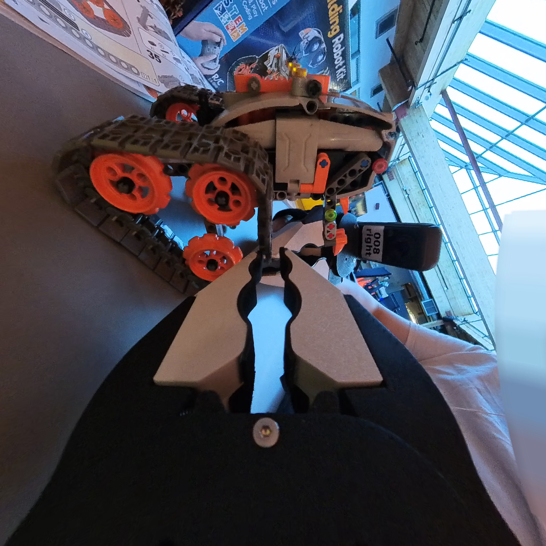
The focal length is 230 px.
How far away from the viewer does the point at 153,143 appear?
0.317 feet

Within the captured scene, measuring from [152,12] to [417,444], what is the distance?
375 millimetres

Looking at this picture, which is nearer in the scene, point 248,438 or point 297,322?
point 248,438

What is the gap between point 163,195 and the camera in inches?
4.45

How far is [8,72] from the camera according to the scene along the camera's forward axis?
0.361 ft

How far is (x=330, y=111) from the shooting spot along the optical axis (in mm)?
121

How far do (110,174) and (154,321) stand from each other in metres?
0.08

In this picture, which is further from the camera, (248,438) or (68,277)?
(68,277)

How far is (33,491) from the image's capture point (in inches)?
2.82

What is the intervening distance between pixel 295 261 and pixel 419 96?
6.92 meters

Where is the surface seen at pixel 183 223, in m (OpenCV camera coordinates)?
(-0.072, -0.040, 0.185)

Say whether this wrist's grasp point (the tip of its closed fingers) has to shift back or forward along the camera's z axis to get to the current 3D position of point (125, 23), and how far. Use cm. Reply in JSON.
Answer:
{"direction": "forward", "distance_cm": 4.4}

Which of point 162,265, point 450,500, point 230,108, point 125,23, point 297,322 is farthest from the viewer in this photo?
point 125,23

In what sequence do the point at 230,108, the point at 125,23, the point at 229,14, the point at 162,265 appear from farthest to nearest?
the point at 229,14, the point at 125,23, the point at 162,265, the point at 230,108

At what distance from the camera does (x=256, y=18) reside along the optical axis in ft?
0.97

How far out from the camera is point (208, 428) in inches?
2.00

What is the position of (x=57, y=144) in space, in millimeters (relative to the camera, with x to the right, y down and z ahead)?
(-111, -67, 118)

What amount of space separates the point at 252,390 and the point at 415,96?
22.403 feet

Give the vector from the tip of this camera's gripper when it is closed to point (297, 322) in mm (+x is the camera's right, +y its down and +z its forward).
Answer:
(10, 32, -70)

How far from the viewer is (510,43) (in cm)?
390.4

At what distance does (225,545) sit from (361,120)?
0.539 ft

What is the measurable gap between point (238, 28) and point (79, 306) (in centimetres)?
39.1

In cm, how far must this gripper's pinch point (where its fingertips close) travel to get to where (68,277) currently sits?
10.5

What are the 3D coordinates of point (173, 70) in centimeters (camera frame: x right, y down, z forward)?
(-9.9, -20.0, 22.6)

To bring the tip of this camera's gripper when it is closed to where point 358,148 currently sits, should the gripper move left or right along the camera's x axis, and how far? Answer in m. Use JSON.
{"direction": "right", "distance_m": 0.049}

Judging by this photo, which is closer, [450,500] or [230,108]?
[450,500]

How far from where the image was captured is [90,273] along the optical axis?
110mm
